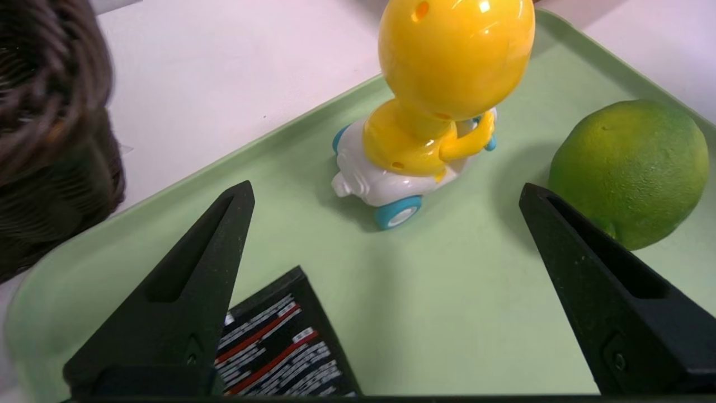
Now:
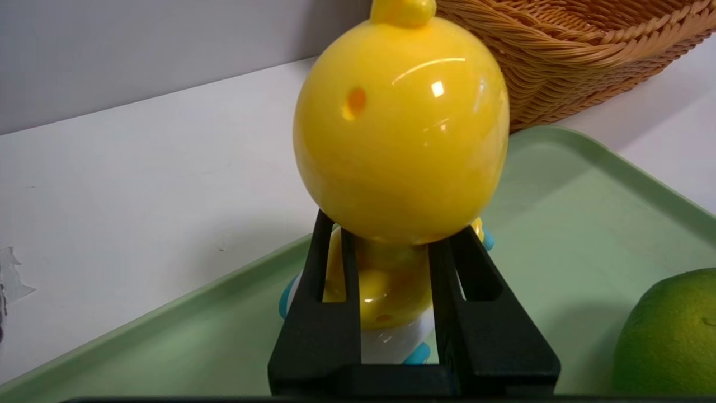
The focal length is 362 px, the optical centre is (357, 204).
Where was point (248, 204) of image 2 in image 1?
[280, 79]
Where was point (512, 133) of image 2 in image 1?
hidden
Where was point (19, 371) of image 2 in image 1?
[146, 195]
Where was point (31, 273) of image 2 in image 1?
[125, 135]
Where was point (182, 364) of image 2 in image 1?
[257, 188]
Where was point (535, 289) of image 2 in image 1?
[504, 135]
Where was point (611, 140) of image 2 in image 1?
[579, 19]
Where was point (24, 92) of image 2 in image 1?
out of view
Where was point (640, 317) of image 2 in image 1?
[569, 135]
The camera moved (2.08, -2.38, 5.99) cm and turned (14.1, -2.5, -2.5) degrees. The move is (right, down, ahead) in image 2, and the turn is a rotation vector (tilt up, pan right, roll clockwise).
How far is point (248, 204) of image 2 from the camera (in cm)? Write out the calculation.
Same point in image 1: (280, 79)
Lens distortion: small
Corrected for the turn = (280, 79) rotated by (-14.1, 2.5, 2.5) degrees = (303, 171)
Disparity in x = 303 − 248 = 55 px
Pixels from centre = 303 − 357 = -54 px
Depth = (focal length × move right − pixels from centre × move ahead) / disparity = (362 × 2.08 − (-54) × 5.99) / 55 = (752.96 − (-323.46)) / 55 = 1076.42 / 55 = 19.6 cm
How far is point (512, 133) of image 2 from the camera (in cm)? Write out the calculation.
Same point in image 1: hidden, so can't triangulate
Depth ≈ 24.2 cm
